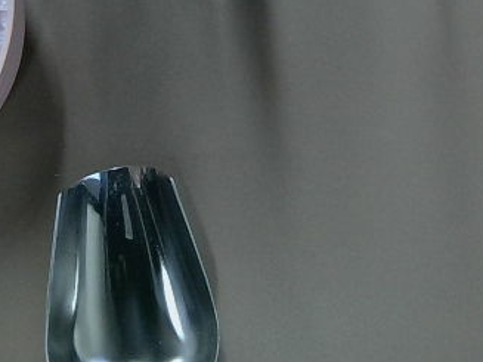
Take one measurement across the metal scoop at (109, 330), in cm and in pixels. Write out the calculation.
Actual span ≈ 9.7 cm
Edge pixels: (46, 330), (217, 330)
Span in pixels = 217 - 46 = 171 px
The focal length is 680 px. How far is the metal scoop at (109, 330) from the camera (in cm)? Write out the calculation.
Depth = focal length * actual span / span in pixels = 680 * 9.7 / 171 = 38.6 cm
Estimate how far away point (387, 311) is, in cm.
40.1
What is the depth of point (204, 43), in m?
0.425
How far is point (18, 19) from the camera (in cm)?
36.0
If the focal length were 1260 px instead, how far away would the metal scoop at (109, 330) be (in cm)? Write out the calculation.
Depth = focal length * actual span / span in pixels = 1260 * 9.7 / 171 = 71.5 cm
